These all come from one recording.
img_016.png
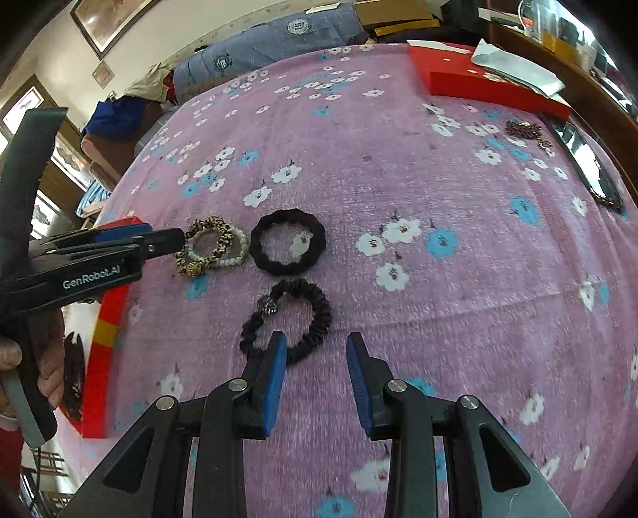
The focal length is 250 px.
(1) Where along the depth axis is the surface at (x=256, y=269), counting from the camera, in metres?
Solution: It's roughly 0.177m from the lens.
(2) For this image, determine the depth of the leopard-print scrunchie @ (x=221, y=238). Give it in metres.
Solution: The camera is 0.186m from the leopard-print scrunchie @ (x=221, y=238).
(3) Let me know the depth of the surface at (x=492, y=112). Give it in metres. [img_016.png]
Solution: Approximately 0.188m.
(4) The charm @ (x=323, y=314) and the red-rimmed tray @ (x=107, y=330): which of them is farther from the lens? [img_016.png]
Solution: My answer is the red-rimmed tray.
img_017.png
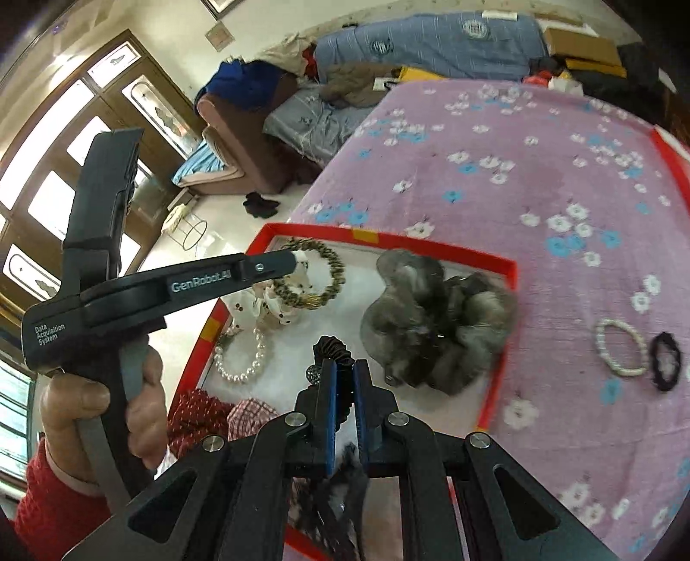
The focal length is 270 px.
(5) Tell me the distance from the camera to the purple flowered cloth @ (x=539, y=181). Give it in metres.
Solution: 0.219m from the camera.
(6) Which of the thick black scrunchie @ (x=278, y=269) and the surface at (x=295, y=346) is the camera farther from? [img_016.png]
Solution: The thick black scrunchie @ (x=278, y=269) is further.
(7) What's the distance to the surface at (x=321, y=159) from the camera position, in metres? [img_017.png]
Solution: 1.337m or so.
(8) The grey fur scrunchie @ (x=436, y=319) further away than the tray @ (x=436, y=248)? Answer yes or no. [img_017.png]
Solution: no
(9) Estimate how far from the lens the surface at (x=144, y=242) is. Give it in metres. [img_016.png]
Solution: Close to 0.129m.
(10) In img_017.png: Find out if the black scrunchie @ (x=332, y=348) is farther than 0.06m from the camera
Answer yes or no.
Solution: yes
